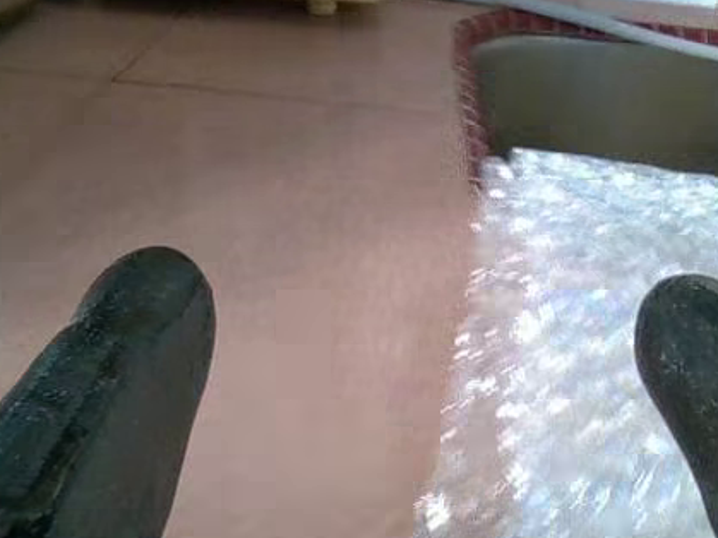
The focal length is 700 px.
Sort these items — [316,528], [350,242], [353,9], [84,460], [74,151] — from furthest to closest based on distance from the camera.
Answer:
[353,9]
[74,151]
[350,242]
[316,528]
[84,460]

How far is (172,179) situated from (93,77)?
111 mm

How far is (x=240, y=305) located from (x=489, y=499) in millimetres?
109

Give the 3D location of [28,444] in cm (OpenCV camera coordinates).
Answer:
(-2.9, 1.5, 6.2)

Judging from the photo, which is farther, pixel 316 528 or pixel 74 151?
pixel 74 151

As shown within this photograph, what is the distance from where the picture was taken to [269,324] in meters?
0.23

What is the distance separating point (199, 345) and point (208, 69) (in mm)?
315

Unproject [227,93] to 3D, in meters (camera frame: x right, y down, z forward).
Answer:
(-0.068, -0.091, 0.359)

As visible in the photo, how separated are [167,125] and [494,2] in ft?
0.99

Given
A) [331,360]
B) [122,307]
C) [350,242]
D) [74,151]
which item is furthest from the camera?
[74,151]

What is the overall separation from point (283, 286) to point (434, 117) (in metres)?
0.16

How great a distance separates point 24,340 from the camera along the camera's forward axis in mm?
215

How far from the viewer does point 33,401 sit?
0.217 ft

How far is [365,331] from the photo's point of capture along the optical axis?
0.22 m

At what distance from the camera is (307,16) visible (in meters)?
0.46

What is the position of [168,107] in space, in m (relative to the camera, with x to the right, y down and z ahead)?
(-0.094, -0.080, 0.342)

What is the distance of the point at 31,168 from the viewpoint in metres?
0.29

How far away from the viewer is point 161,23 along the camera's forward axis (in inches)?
16.83

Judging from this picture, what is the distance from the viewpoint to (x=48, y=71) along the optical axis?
0.36 meters

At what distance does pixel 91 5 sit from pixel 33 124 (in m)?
0.16

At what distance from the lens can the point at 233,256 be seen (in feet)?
0.83

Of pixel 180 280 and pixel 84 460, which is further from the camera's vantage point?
pixel 180 280

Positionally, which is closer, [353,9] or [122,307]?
[122,307]
